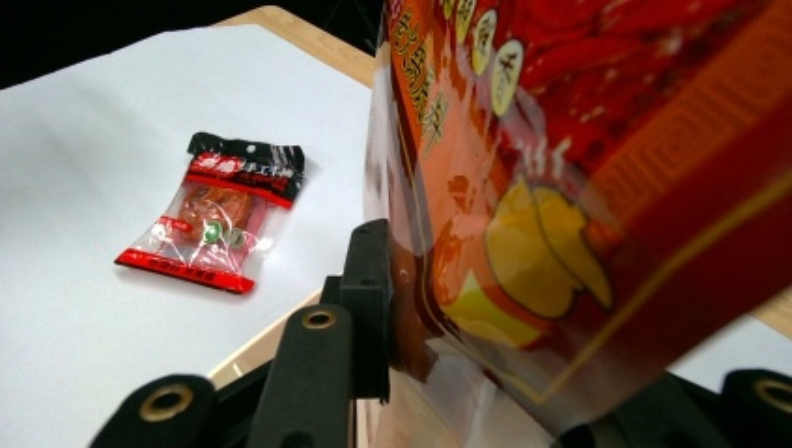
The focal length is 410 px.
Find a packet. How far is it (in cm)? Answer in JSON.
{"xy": [204, 247], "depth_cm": 32.2}
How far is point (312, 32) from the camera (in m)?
0.597
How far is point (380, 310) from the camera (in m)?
0.087
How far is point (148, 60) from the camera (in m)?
0.519
